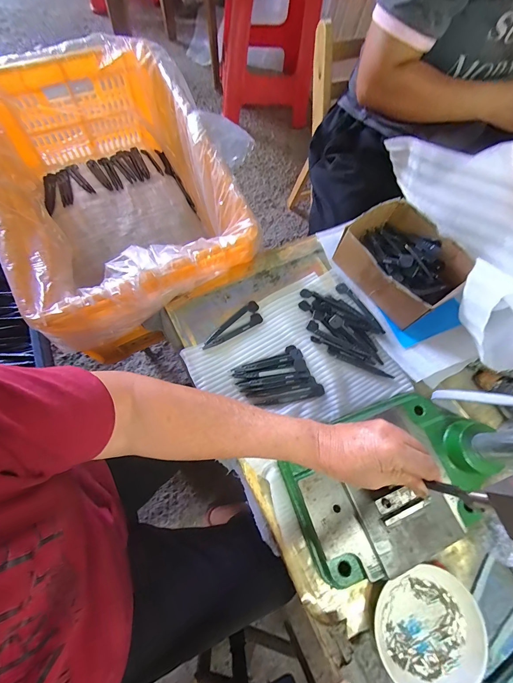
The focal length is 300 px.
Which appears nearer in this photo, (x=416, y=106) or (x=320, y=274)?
(x=320, y=274)

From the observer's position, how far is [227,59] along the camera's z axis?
1031mm

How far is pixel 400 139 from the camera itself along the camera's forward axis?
46.0 cm

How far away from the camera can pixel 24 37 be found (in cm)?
117.1

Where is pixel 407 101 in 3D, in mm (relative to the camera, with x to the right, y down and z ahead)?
(262, -419, 542)

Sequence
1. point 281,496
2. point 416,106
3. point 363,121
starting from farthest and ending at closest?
1. point 363,121
2. point 416,106
3. point 281,496

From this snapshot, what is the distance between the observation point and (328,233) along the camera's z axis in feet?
1.661

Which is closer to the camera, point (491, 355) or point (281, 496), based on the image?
point (281, 496)

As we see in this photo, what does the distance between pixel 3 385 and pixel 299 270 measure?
39.7cm

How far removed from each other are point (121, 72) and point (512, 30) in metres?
0.653

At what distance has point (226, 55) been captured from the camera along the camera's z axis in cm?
103.1

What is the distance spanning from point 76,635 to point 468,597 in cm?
40.2

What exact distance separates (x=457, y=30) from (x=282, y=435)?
680 millimetres

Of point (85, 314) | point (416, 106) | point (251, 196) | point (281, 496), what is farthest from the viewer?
point (251, 196)

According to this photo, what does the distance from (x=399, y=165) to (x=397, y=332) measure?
27.1 cm

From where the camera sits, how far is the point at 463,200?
417mm

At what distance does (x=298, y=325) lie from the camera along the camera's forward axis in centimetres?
45.1

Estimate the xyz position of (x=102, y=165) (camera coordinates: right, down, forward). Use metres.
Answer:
(-0.340, -0.387, 0.658)

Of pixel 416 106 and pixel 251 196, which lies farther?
pixel 251 196

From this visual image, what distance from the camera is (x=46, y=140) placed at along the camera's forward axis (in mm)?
585

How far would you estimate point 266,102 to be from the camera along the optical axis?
1.204m

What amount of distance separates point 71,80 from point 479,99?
2.291ft

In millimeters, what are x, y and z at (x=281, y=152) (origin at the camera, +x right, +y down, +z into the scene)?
(97, -755, 1226)
